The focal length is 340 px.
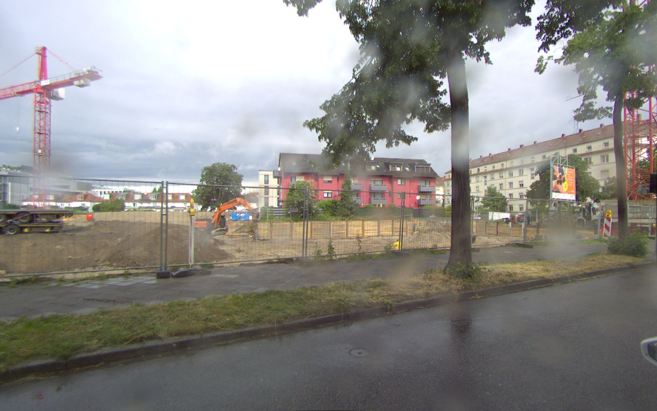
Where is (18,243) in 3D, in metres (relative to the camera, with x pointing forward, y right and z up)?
(23.82, -22.06, -2.43)

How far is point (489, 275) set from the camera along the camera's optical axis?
23.4 ft

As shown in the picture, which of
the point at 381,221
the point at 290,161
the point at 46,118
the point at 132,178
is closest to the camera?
the point at 132,178

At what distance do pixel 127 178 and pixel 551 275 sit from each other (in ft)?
31.9

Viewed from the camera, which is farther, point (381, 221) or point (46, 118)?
point (46, 118)

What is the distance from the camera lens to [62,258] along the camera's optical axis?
24.3m

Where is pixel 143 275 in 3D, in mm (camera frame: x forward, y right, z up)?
(21374, -11871, -4091)

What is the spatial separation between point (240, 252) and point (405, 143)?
2502cm

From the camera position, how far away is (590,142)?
70.0m

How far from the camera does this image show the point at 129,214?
75.0 m

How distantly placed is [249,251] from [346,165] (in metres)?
25.2

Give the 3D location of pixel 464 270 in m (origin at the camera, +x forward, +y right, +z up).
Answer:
(7.12, 2.83, -1.27)

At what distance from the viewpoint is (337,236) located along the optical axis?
4787 centimetres

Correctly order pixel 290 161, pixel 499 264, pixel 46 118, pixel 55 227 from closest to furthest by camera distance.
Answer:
pixel 499 264
pixel 55 227
pixel 290 161
pixel 46 118

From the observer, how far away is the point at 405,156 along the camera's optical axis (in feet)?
259

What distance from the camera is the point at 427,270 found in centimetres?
753

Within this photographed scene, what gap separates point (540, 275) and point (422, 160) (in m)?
68.9

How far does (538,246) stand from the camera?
541 inches

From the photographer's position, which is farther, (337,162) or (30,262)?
(30,262)

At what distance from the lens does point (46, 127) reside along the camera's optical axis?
73.0m

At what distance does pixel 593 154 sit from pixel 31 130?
11701cm

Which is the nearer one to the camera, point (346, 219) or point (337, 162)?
point (337, 162)

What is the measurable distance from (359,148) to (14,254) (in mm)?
27625
